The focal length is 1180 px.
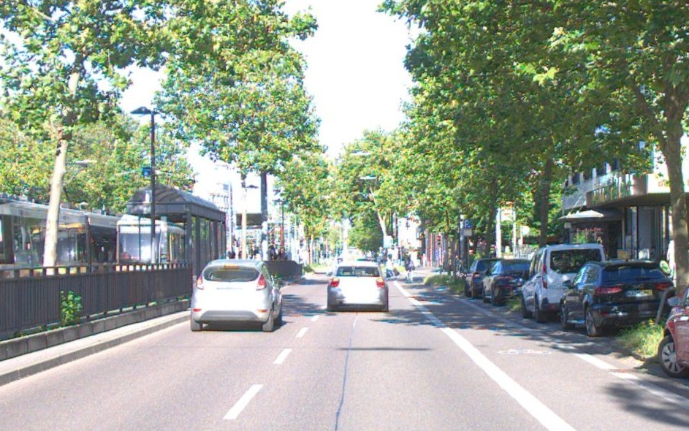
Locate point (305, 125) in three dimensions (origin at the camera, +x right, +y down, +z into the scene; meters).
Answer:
(-1.83, -4.10, 56.81)

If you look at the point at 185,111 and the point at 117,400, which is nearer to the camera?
the point at 117,400

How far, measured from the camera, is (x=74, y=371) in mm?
15518

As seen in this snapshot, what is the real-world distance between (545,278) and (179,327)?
9.04 metres

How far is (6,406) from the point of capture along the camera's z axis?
38.7ft

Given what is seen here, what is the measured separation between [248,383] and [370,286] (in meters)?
18.9

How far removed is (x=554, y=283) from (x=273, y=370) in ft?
44.8

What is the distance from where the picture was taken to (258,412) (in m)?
11.6

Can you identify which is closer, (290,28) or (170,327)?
(290,28)

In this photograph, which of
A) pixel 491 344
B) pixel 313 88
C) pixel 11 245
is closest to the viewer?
pixel 491 344

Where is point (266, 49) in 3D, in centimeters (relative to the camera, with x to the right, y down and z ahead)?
(-140, -284, 2140)

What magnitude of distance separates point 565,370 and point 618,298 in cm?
675

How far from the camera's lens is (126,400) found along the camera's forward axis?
1250 centimetres

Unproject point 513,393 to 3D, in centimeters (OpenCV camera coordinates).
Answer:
(190, 191, 1318)

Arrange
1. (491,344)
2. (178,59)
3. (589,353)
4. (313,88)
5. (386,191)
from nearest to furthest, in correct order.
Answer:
(589,353)
(491,344)
(178,59)
(313,88)
(386,191)

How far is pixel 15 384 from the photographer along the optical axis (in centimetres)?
1379

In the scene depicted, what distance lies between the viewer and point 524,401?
40.8 ft

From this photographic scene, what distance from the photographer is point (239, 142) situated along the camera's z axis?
54918 millimetres

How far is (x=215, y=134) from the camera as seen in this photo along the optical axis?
5402 centimetres

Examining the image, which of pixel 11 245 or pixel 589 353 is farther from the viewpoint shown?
pixel 11 245

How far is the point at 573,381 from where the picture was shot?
14384 mm

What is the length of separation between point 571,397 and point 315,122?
44.7 metres

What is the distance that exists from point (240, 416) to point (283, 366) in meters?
5.10
